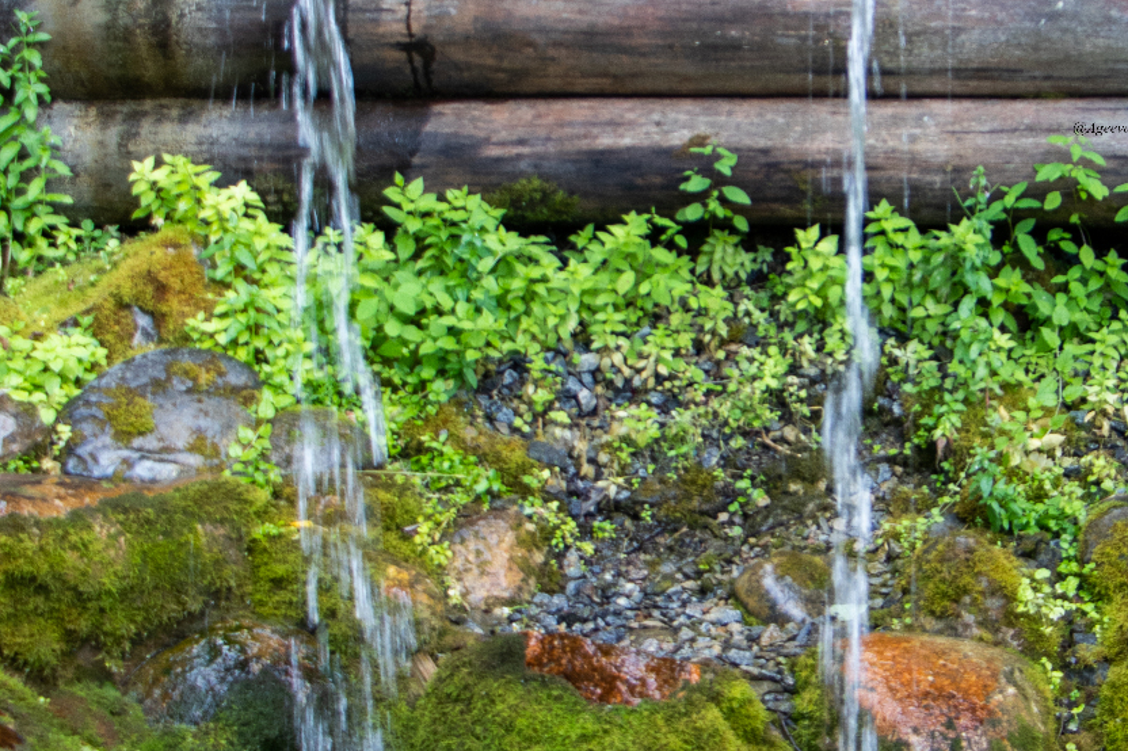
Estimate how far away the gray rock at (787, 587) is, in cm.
493.0
